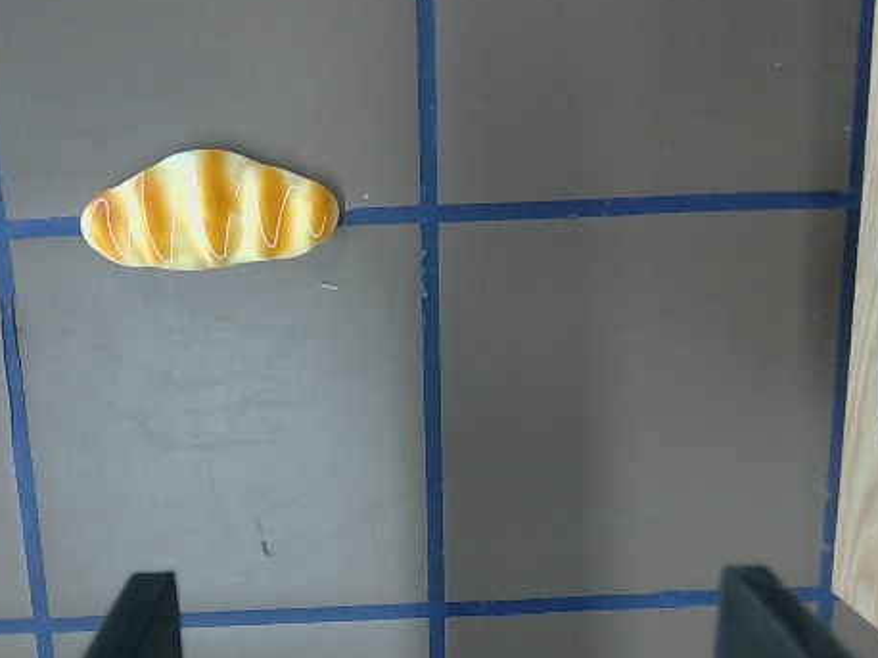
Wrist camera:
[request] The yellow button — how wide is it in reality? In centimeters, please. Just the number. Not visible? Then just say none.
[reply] none
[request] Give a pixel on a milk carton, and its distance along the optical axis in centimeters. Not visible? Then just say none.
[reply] none
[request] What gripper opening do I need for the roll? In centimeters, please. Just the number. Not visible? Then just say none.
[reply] 6.1
